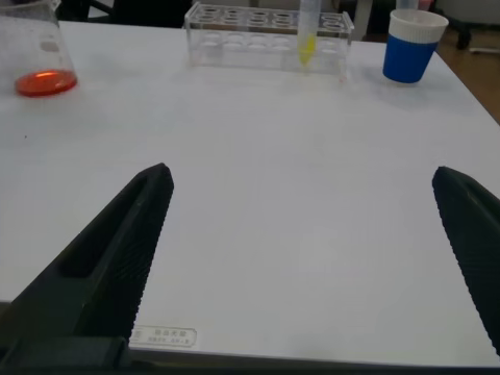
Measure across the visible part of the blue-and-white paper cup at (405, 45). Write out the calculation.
Physical span ≈ 6.5 cm
Opposite edges: (387, 43), (435, 49)
Span in pixels = √((435 − 387)² + (49 − 43)²) = 48 px
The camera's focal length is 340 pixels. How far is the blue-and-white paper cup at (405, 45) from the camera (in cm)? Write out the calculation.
Distance from the camera = focal length × physical span ÷ span in pixels = 340 × 6.5 ÷ 48 = 46.0 cm
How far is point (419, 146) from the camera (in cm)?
39.4
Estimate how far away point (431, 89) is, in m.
0.502
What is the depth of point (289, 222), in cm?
29.7
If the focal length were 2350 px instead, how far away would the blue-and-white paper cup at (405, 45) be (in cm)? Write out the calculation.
Distance from the camera = focal length × physical span ÷ span in pixels = 2350 × 6.5 ÷ 48 = 318.2 cm
